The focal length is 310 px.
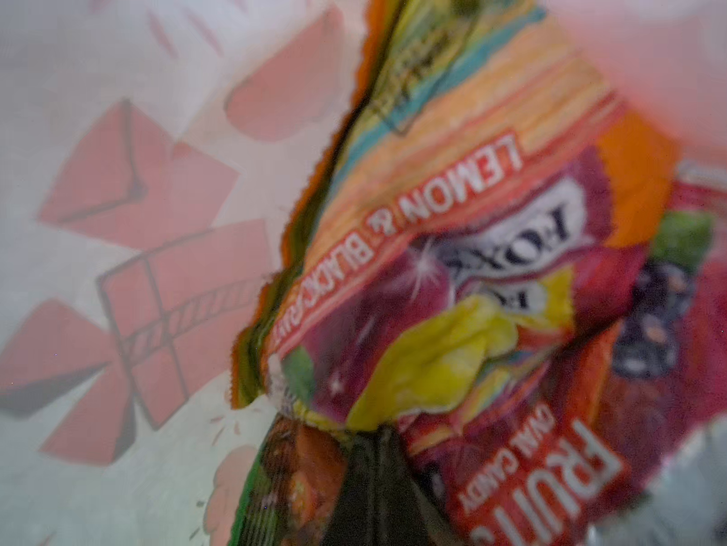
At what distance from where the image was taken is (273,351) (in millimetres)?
98

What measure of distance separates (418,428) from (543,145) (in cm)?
7.0

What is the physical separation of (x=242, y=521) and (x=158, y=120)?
0.362 feet

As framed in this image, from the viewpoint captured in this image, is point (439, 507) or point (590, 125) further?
point (439, 507)

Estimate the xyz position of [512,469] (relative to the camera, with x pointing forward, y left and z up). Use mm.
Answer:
(67, -34, -41)

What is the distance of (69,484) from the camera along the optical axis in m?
0.112

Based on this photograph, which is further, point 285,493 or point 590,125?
point 285,493

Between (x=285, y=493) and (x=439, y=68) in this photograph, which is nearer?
(x=439, y=68)

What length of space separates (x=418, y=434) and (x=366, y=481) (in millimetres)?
18

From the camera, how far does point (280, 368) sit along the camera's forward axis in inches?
3.85

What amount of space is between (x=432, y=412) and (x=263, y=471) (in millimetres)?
63

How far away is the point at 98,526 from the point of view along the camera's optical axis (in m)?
0.114

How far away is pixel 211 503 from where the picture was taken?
5.29 inches

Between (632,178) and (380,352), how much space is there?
0.065m

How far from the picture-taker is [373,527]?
6.1 centimetres

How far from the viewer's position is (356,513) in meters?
0.063

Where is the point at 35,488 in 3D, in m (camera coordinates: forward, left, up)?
(0.107, 0.109, -0.067)

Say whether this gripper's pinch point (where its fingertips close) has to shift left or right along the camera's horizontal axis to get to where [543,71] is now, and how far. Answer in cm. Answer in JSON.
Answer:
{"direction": "right", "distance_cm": 3.1}

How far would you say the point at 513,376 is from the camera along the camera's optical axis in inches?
2.87

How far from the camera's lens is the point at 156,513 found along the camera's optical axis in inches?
4.95

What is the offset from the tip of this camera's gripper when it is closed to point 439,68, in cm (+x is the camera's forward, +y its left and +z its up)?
(-3.2, -1.3, 8.9)

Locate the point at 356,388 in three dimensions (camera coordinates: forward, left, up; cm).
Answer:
(8.6, 0.2, -3.0)

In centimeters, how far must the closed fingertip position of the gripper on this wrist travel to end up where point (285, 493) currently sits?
3.1
